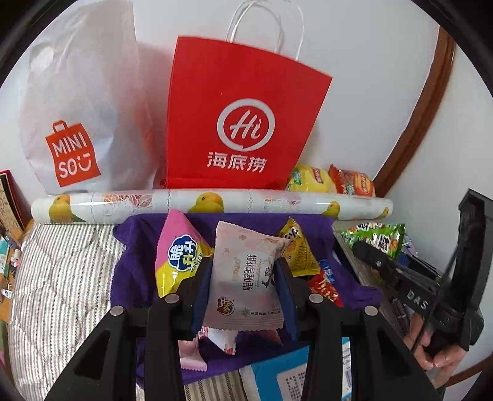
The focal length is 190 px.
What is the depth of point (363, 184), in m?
0.480
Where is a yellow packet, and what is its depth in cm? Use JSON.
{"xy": [300, 251], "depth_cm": 24.6}
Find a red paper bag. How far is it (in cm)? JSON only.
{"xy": [240, 93], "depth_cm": 21.1}
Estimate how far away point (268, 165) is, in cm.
31.1
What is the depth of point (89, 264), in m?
0.198
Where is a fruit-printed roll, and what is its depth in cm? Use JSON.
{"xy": [215, 203], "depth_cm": 27.0}
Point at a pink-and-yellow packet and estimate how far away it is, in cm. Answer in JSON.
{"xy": [178, 256], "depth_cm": 18.3}
